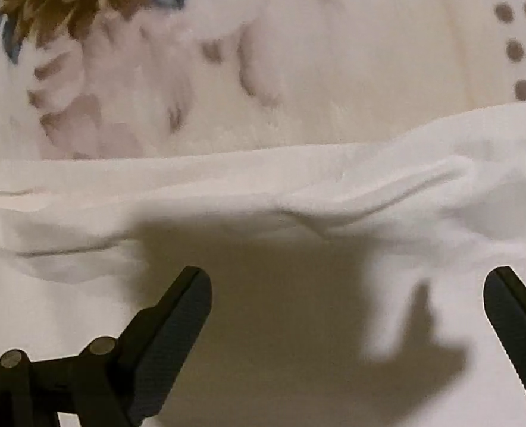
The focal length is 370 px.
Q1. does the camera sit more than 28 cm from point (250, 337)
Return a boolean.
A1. False

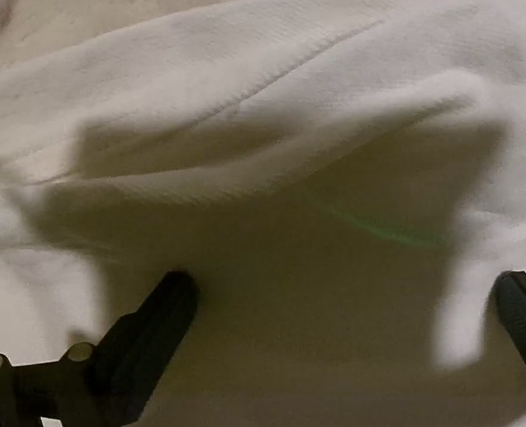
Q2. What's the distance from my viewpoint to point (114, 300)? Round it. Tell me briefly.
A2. About 10 cm.

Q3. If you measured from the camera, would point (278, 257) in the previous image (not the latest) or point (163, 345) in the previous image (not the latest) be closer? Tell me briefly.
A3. That's point (163, 345) in the previous image (not the latest).

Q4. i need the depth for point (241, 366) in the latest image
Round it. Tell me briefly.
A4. Maybe 10 cm.

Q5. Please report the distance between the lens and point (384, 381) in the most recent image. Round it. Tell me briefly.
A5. Point (384, 381) in the most recent image sits about 10 cm away.

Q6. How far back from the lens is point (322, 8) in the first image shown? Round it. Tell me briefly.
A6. It's about 13 cm away.

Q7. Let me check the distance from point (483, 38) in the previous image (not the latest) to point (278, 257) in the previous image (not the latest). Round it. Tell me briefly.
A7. Estimated: 13 cm.

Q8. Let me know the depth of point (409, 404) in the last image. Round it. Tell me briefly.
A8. Estimated at 10 cm.

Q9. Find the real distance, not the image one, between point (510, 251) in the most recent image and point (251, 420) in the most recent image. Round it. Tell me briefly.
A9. Roughly 10 cm.

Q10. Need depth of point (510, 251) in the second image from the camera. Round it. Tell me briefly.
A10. Around 9 cm.

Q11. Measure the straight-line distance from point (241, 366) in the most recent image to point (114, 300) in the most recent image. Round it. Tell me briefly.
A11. roughly 4 cm

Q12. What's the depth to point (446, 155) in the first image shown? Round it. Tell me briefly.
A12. Looks like 13 cm.

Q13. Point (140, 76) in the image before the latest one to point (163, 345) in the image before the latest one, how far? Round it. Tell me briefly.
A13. Looks like 12 cm.

